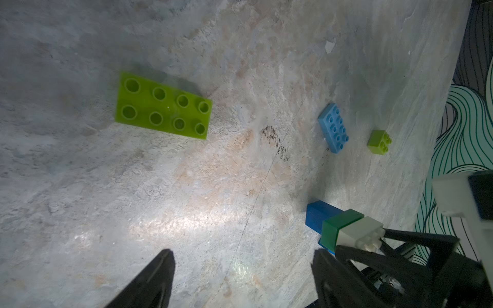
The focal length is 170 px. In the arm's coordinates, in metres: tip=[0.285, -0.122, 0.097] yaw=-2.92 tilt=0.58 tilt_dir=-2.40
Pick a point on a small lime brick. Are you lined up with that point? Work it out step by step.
Small lime brick: pixel (379, 142)
Spot straight below the gripper: (198, 195)
Offset right in the picture ≈ 0.316 m
Offset up in the picture ≈ 0.030 m
Picture right, in the arm's axes = (cos(yaw), sin(yaw)) = (cos(-2.92), sin(-2.92)) = (-0.976, -0.220)
Picture up, in the arm's axes = (-sin(yaw), cos(yaw)) = (0.220, -0.976)
Move = offset right × picture right + offset up × picture up = 0.316 × (-0.976, -0.220) + 0.030 × (0.220, -0.976) = (-0.302, -0.099) m
Target = tip + move = (0.285, -0.122) + (-0.302, -0.099) = (-0.017, -0.221) m
Distance to move = √((-0.302)² + (-0.099)²) = 0.318 m
Lined up (within 0.02 m)? 0.318 ≥ 0.02, so no
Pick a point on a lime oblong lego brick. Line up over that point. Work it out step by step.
Lime oblong lego brick: pixel (154, 106)
Spot straight below the gripper: (198, 195)
Offset right in the picture ≈ -0.033 m
Offset up in the picture ≈ 0.077 m
Picture right, in the arm's axes = (cos(yaw), sin(yaw)) = (cos(-2.92), sin(-2.92)) = (-0.976, -0.220)
Picture up, in the arm's axes = (-sin(yaw), cos(yaw)) = (0.220, -0.976)
Move = offset right × picture right + offset up × picture up = -0.033 × (-0.976, -0.220) + 0.077 × (0.220, -0.976) = (0.049, -0.068) m
Target = tip + move = (0.285, -0.122) + (0.049, -0.068) = (0.334, -0.190) m
Distance to move = √(0.049² + (-0.068)²) = 0.084 m
Already lined up (within 0.02 m)? 0.084 ≥ 0.02, so no
